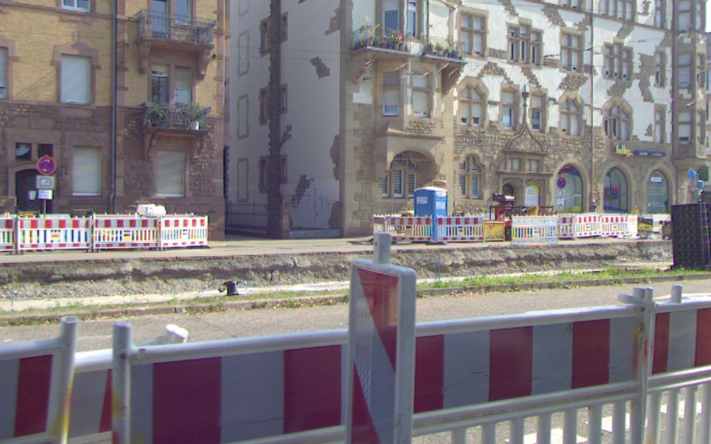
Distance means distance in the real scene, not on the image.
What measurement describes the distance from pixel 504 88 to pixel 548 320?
105 feet

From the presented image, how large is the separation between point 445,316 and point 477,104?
3037 cm

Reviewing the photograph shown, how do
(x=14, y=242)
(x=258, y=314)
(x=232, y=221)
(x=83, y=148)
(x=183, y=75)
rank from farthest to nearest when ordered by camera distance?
(x=232, y=221) > (x=183, y=75) > (x=83, y=148) > (x=14, y=242) > (x=258, y=314)

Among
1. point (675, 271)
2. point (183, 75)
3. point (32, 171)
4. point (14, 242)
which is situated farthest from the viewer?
point (183, 75)

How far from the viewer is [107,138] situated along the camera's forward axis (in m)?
26.5

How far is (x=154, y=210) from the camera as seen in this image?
22.6 m

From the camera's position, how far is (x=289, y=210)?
36695 millimetres

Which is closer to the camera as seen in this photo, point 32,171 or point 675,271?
point 675,271

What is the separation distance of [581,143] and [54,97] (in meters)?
29.7

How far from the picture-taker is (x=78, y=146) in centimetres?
2611

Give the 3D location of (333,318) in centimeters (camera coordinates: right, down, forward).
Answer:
(-26, 107, 793)

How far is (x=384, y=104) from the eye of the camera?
33.3 m

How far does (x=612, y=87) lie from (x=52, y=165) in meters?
33.6

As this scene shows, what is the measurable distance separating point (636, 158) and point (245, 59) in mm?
25326

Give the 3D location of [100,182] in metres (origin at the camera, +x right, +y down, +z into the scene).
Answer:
(-9.97, -1.50, 26.49)

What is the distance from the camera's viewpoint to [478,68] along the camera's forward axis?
1456 inches

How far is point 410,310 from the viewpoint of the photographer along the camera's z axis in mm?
8569

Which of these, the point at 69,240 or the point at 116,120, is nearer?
the point at 69,240

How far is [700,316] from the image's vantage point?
324 centimetres

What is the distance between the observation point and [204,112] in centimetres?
2845

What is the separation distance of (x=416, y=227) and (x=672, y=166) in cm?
2699

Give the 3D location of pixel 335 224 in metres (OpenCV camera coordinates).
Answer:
(-0.96, 0.09, 32.13)

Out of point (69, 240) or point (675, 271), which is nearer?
point (675, 271)
